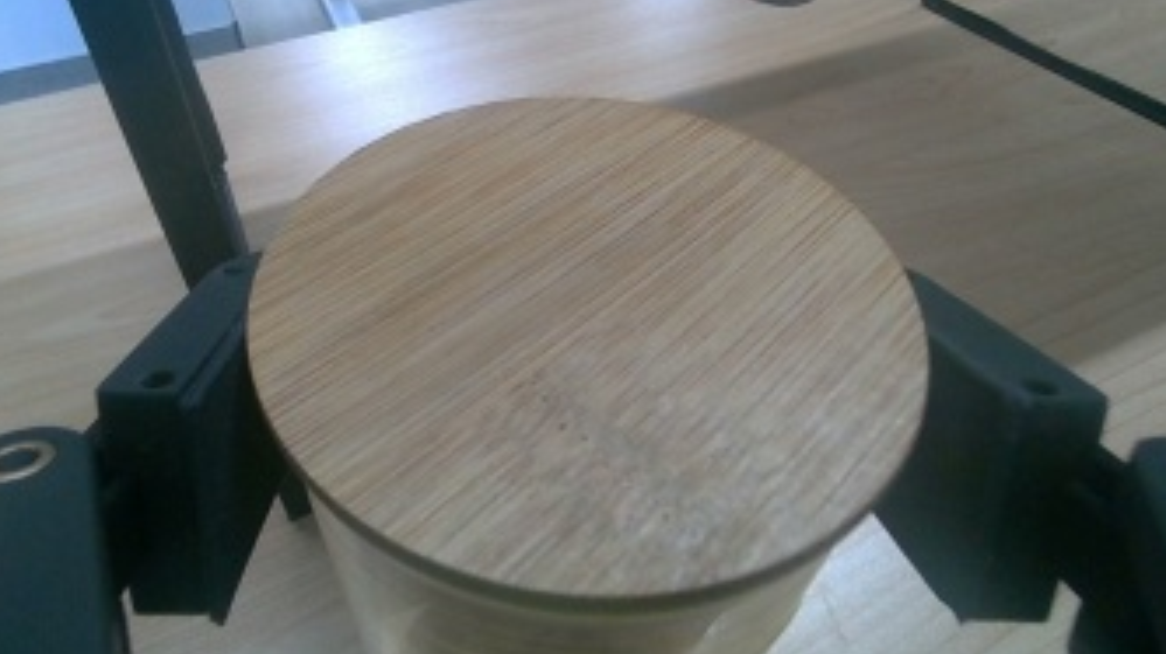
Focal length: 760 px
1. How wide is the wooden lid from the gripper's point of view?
5.4 centimeters
